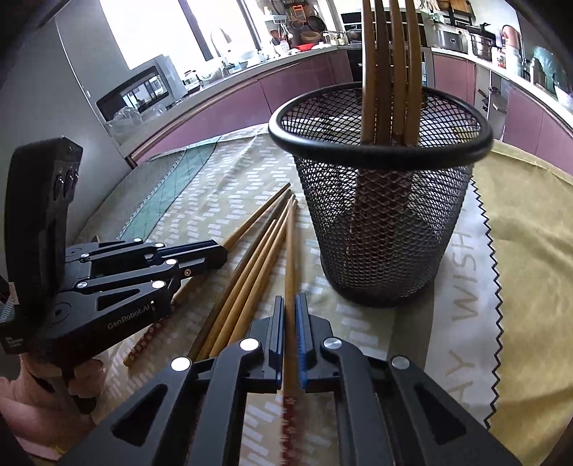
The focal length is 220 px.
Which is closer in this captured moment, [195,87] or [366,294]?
[366,294]

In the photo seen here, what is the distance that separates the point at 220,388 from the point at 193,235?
0.175 metres

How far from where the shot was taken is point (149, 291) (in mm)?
94

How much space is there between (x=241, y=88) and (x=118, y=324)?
3.377ft

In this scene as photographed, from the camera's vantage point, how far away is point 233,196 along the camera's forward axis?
224 mm

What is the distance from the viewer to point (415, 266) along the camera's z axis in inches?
3.39

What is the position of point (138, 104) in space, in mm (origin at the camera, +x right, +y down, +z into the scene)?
(-572, -549, 557)

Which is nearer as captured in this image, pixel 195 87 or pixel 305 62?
pixel 195 87

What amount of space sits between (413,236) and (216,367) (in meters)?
0.085

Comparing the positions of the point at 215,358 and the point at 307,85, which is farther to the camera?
the point at 307,85

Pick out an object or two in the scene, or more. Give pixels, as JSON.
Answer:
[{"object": "mesh holder", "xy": [387, 229]}]

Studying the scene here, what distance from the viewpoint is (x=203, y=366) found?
71 millimetres

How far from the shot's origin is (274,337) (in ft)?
0.274

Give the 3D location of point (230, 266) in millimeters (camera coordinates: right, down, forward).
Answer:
(-45, 14, 167)

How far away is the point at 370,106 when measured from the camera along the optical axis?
8.7 centimetres

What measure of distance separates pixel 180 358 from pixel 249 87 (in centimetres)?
108.4

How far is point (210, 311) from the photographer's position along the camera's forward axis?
0.465 ft

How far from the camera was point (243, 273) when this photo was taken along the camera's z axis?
154 mm
